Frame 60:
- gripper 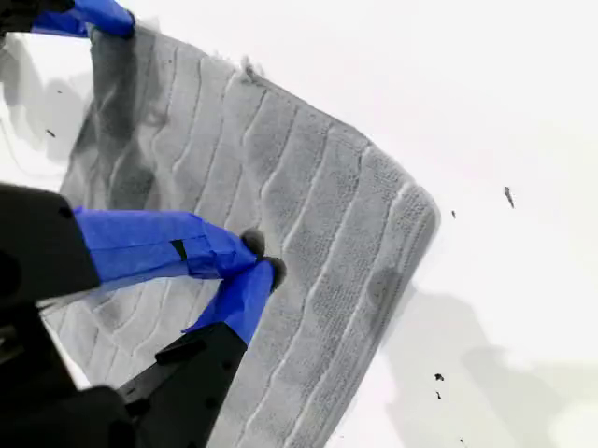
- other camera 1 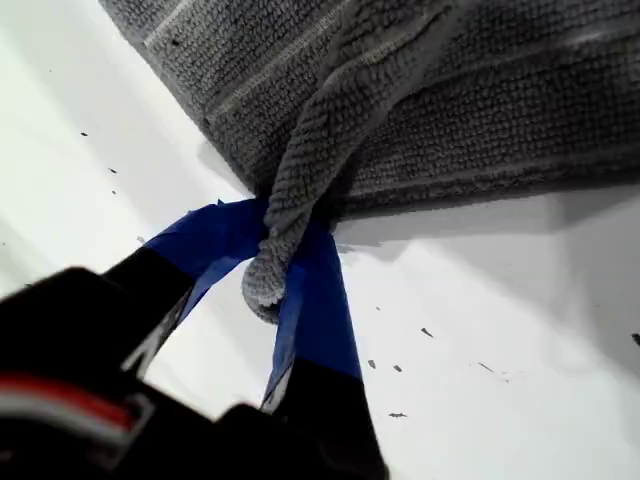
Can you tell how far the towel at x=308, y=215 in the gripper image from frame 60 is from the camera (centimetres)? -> It's roughly 21.7 cm from the lens.
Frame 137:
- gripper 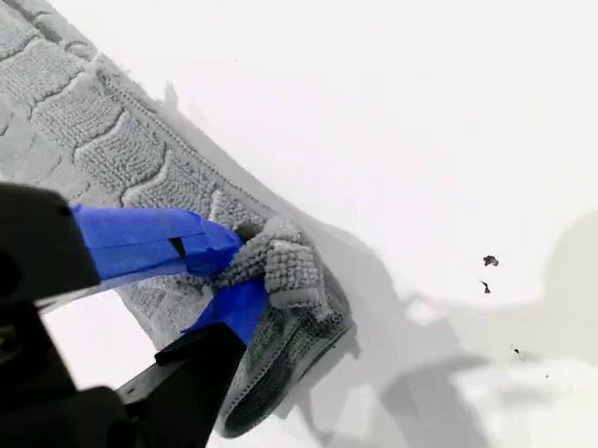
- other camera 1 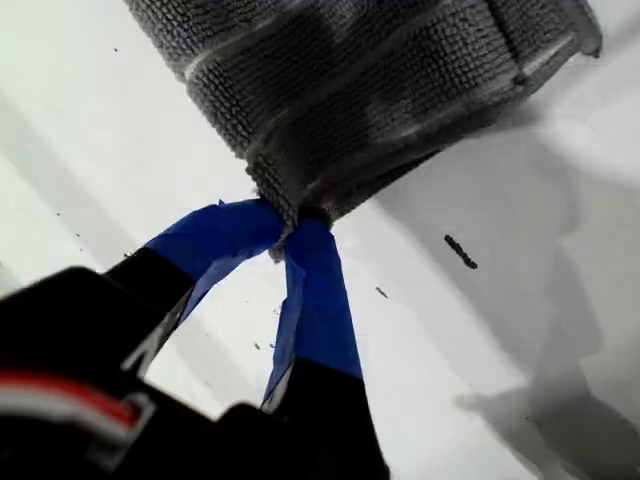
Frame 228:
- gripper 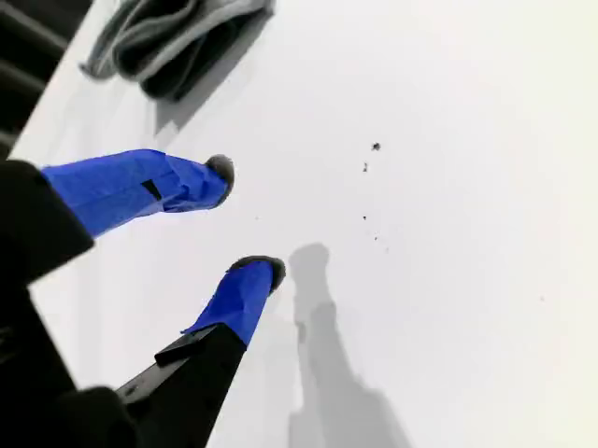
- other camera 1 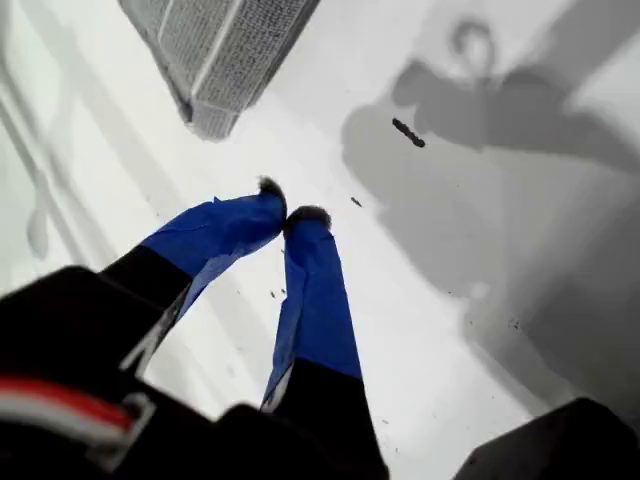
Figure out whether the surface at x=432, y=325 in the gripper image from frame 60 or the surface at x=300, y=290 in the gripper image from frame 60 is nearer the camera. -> The surface at x=432, y=325 in the gripper image from frame 60 sits closer.
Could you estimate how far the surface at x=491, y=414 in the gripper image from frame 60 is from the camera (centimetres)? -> It's roughly 18.2 cm from the lens.
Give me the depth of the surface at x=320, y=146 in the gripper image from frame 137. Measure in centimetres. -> The depth is 14.4 cm.
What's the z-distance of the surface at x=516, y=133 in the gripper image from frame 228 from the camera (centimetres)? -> Somewhere near 13.0 cm.
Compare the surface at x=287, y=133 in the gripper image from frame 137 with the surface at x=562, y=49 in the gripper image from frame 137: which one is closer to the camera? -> The nearer one is the surface at x=562, y=49 in the gripper image from frame 137.
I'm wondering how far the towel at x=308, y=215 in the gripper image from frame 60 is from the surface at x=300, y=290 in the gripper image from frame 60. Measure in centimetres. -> Just about 4.2 cm.
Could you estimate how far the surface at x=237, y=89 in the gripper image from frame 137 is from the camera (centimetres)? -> It's about 15.3 cm away.
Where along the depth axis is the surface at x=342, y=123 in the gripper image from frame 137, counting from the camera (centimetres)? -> The camera is 14.0 cm from the surface at x=342, y=123 in the gripper image from frame 137.
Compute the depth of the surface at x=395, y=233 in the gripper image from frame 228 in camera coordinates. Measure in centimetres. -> Roughly 14.7 cm from the viewpoint.
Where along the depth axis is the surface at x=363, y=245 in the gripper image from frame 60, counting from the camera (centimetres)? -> 20.5 cm.
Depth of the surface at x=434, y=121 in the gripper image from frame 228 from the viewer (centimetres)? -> That's 14.7 cm.
